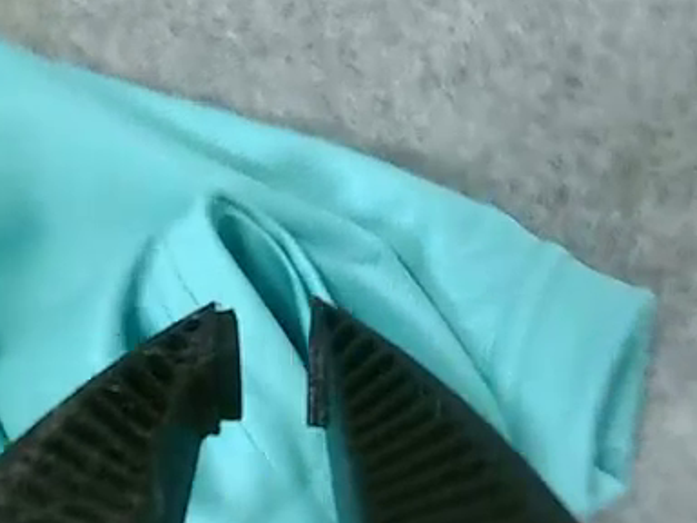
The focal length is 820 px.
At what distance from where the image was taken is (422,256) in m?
0.20

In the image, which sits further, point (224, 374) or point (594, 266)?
point (594, 266)

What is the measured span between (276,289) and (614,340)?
0.08 meters

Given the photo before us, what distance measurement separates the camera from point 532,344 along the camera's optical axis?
0.650 feet

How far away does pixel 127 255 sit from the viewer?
19.7 cm

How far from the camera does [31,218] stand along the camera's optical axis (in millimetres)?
198

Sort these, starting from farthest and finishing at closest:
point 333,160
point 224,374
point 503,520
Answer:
point 333,160
point 224,374
point 503,520

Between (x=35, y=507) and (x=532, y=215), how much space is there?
0.472ft

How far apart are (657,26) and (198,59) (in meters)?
0.11

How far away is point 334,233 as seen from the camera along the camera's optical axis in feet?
0.64

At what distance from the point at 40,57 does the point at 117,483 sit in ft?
0.46

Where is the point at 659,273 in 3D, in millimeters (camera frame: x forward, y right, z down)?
(205, 74, 3)

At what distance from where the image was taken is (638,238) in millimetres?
203

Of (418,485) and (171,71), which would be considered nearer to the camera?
(418,485)

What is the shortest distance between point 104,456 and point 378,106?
12.5 cm

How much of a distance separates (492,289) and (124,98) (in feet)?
0.33

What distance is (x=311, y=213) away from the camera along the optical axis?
19.5 cm

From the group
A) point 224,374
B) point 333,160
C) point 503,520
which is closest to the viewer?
point 503,520

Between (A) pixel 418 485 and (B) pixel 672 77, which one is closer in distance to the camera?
(A) pixel 418 485

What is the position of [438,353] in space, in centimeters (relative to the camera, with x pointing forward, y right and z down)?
(19.7, 2.1, 2.1)

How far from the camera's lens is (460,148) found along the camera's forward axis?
0.659ft

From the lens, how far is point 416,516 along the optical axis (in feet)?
0.30

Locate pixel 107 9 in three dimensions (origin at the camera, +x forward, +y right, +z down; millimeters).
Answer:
(198, -60, -62)
